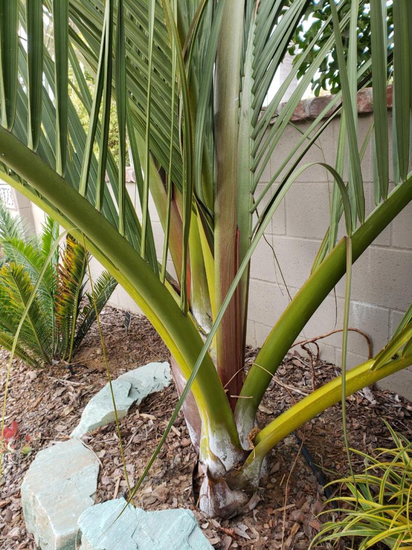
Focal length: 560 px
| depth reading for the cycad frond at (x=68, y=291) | 2.22 m |
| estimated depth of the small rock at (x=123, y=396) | 1.86 m |
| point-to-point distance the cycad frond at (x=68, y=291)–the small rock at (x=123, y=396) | 0.56 m |
